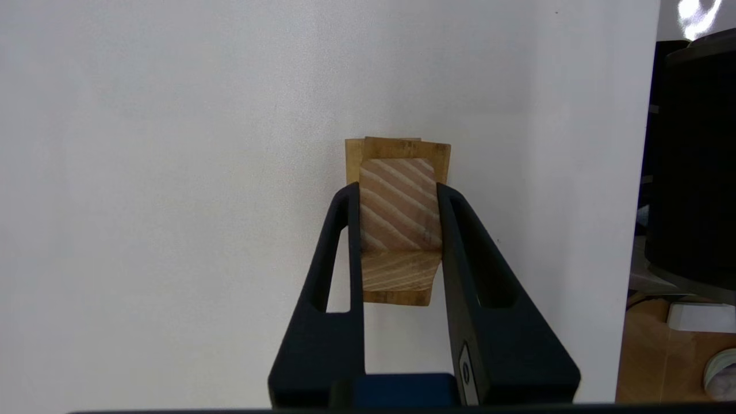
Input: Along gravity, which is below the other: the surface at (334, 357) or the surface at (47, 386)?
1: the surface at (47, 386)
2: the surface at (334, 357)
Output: 1: the surface at (47, 386)
